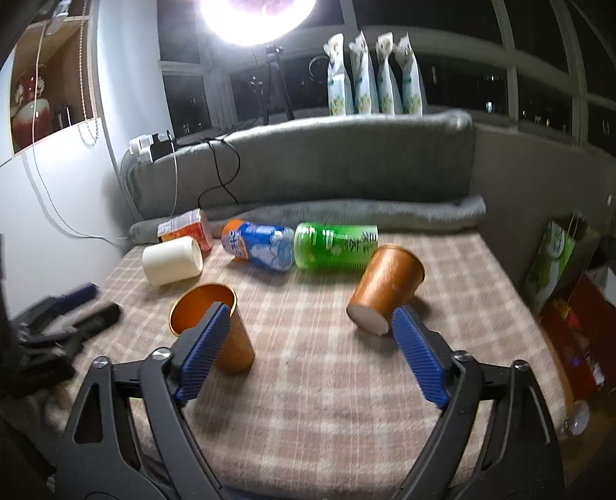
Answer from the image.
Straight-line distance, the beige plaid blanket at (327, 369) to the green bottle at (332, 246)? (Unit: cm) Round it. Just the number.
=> 16
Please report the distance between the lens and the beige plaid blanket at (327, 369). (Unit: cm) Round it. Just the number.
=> 21
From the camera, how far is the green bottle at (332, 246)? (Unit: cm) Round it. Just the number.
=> 31
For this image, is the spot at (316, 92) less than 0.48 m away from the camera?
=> No
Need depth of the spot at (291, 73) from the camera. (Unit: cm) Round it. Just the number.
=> 94
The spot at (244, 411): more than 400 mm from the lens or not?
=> No
